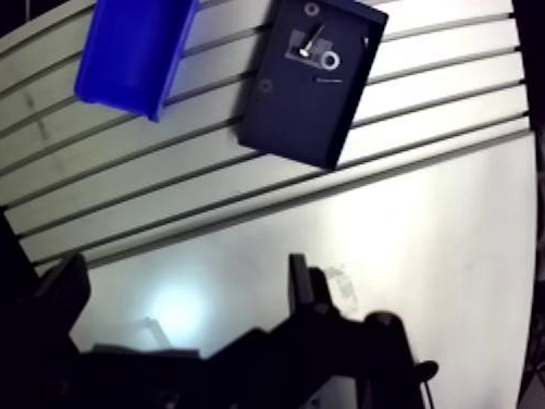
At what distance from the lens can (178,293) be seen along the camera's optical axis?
1.928 feet

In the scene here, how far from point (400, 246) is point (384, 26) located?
30.8 cm

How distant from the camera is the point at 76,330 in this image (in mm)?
604

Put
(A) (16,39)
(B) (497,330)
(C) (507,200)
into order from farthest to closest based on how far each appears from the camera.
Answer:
(B) (497,330), (C) (507,200), (A) (16,39)

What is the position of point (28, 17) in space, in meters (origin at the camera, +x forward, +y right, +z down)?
(1.264, -0.913, -0.715)

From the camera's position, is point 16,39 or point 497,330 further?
point 497,330

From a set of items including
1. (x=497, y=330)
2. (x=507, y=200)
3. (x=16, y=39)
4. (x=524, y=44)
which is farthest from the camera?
(x=524, y=44)

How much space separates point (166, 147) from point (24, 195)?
0.748ft

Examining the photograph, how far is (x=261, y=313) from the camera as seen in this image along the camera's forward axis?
2.008 ft

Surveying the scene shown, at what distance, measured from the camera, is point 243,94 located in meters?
0.50

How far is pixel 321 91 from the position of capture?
50.1cm

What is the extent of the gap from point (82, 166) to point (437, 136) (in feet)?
1.60

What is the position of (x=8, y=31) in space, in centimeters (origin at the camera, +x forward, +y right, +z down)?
(126.9, -101.2, -68.0)

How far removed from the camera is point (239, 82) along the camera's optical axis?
1.623ft

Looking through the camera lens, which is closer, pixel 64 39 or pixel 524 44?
pixel 64 39

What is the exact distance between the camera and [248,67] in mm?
488

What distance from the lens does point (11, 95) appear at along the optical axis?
469 millimetres

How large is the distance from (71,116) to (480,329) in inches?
29.38

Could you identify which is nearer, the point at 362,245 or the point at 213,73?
the point at 213,73

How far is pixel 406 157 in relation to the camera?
0.55 m

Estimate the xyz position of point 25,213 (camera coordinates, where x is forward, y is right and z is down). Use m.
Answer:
(0.534, -0.361, 0.012)

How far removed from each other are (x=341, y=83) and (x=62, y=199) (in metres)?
0.41

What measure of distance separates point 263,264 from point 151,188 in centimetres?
18.7
